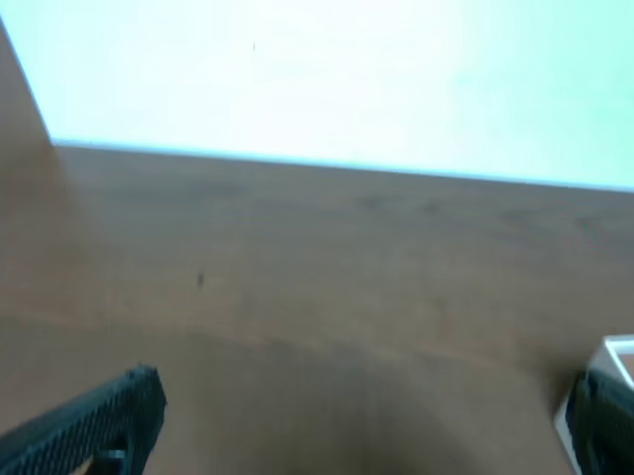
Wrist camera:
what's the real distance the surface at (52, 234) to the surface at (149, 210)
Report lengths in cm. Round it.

11 cm.

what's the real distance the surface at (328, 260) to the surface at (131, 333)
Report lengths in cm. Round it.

21 cm.

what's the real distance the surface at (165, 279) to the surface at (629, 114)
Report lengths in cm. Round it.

62 cm.

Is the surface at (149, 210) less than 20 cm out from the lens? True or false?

False.

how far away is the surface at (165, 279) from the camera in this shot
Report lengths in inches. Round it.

18 in.

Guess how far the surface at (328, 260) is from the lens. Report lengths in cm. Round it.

48 cm.

